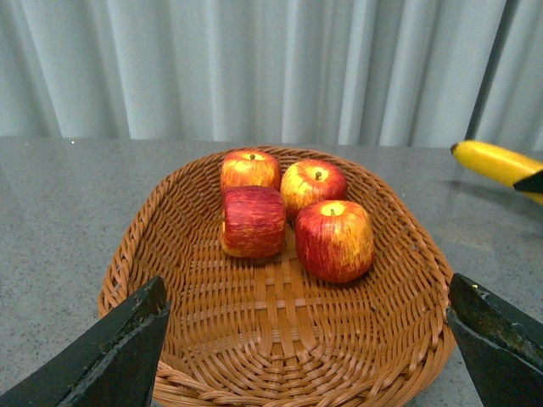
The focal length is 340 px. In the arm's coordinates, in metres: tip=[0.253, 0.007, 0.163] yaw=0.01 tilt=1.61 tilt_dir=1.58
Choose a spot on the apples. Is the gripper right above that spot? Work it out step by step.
Apples: pixel (333, 240)
Going straight down, the gripper lands: below the picture
Gap right in the picture ≈ 0.042 m
Gap up in the picture ≈ 0.141 m
Picture right, in the arm's axes = (cos(yaw), sin(yaw)) = (cos(0.01), sin(0.01)) = (1.000, 0.010)
Picture up, in the arm's axes = (-sin(yaw), cos(yaw)) = (-0.010, 1.000)
Move = gap right * picture right + gap up * picture up = 0.042 * (1.000, 0.010) + 0.141 * (-0.010, 1.000) = (0.041, 0.141) m
Goal = tip + move = (0.253, 0.007) + (0.041, 0.141) = (0.294, 0.148) m
Length of the move = sqrt(0.041^2 + 0.141^2) = 0.147 m
Lined up (within 0.02 m)? 0.147 >= 0.02, so no
